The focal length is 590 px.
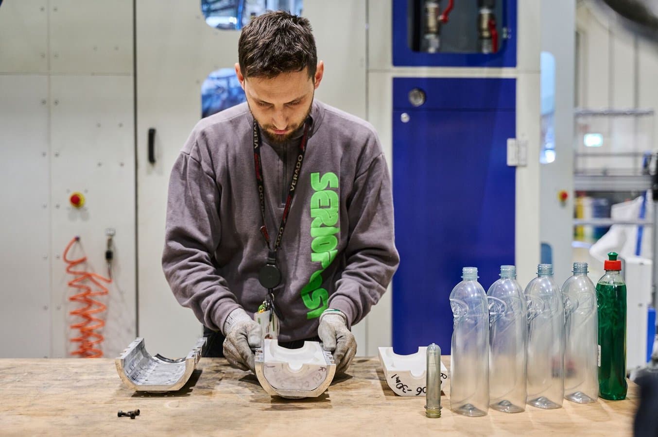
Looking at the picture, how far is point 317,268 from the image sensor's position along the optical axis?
172 cm

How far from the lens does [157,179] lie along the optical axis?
109 inches

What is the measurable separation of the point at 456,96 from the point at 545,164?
28.7 inches

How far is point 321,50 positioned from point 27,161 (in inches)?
57.5

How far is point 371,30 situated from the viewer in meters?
2.75

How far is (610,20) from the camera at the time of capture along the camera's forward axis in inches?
22.7

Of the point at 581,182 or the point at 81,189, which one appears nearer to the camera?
the point at 81,189

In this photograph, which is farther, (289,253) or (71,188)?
(71,188)

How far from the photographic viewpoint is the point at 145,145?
277cm

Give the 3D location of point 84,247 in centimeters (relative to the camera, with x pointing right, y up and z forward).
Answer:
(-114, -14, 278)

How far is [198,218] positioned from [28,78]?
1.61 meters

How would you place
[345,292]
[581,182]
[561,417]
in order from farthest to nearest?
[581,182], [345,292], [561,417]

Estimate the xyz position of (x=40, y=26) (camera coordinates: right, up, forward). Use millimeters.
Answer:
(-1324, 880, 2725)

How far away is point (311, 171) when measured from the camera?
1.72 m

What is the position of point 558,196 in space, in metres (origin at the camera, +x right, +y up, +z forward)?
(1.21, 0.11, 3.12)

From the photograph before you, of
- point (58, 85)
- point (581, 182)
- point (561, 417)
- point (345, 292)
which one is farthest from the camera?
point (581, 182)

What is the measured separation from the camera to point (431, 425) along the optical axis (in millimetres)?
1177

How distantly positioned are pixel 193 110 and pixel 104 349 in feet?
3.92

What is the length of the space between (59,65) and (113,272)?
3.25 ft

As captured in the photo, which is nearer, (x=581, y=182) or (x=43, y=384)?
(x=43, y=384)

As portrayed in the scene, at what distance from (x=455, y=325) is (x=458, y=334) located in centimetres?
2

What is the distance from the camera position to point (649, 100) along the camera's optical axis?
793cm

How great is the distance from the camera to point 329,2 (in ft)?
8.96
